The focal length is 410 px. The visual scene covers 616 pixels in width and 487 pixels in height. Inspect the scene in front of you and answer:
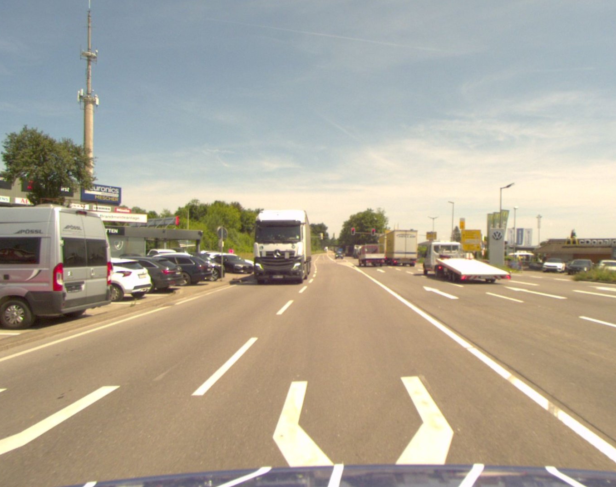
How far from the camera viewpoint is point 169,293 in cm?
1774

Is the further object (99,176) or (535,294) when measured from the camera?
(99,176)

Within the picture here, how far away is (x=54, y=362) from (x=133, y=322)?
145 inches

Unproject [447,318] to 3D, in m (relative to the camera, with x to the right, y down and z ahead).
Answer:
(3.29, 1.77, 9.38)

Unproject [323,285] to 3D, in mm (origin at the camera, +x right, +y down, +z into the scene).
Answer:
(895, 2200, 21294)

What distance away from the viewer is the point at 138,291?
14.6m

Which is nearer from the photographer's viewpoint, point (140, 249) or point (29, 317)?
point (29, 317)

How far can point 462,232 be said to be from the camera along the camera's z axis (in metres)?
45.8

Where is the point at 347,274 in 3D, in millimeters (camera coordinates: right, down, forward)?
(3037, 2291, 29716)

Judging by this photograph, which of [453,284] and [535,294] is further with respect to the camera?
[453,284]

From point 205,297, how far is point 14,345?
27.5 feet

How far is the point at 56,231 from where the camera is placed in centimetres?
944

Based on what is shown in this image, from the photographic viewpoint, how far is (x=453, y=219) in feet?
184

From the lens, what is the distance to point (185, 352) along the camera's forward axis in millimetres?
7271

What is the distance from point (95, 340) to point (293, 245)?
1286 cm

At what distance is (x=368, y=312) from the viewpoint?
1094 cm

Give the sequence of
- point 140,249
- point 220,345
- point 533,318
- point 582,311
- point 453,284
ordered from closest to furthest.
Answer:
point 220,345, point 533,318, point 582,311, point 453,284, point 140,249

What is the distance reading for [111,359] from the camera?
6975 millimetres

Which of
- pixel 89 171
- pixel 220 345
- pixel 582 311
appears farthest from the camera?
pixel 89 171

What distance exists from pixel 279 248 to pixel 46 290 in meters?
12.3

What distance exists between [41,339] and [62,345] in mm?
507

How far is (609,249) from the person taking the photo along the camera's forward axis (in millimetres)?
46315

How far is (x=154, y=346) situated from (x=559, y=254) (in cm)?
5535
